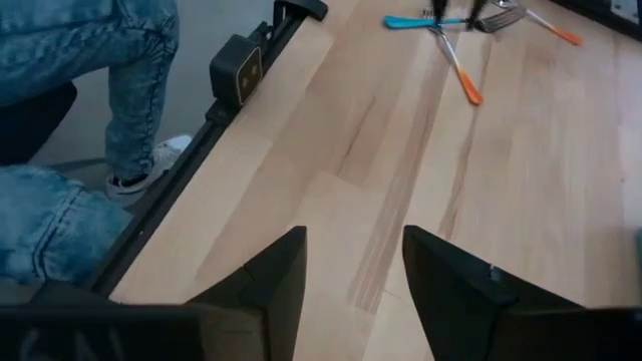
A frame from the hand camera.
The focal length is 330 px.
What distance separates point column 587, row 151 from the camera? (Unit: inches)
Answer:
15.3 in
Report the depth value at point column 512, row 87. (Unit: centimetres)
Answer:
41.3 cm
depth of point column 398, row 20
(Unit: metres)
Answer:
0.421 m
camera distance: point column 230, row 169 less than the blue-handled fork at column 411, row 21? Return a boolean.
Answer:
true
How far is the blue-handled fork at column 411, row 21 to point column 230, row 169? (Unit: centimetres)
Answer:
31.1 cm
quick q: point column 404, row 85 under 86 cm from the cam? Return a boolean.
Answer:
true
